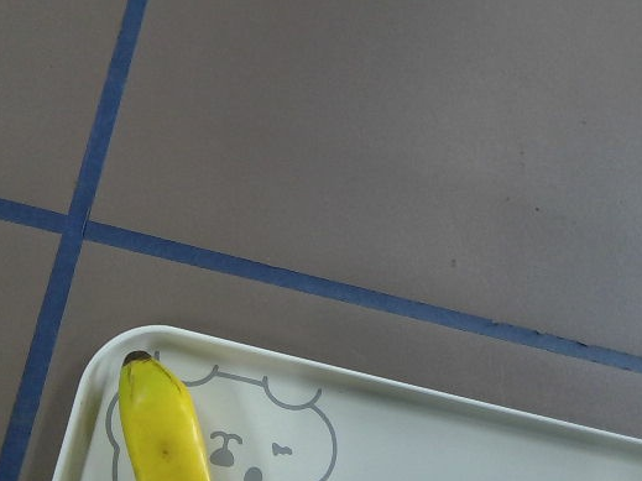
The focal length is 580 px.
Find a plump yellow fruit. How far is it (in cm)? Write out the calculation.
Location: (166, 449)
Edges: (135, 472), (206, 455)
Size in pixels = sqrt((206 - 135)^2 + (472 - 455)^2) = 73 px
Real size ≈ 2.9 cm
Depth = focal length * real size / size in pixels = 580 * 2.9 / 73 = 23.0 cm
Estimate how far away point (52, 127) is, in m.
0.28
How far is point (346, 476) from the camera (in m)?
0.29
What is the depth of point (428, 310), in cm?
32.1
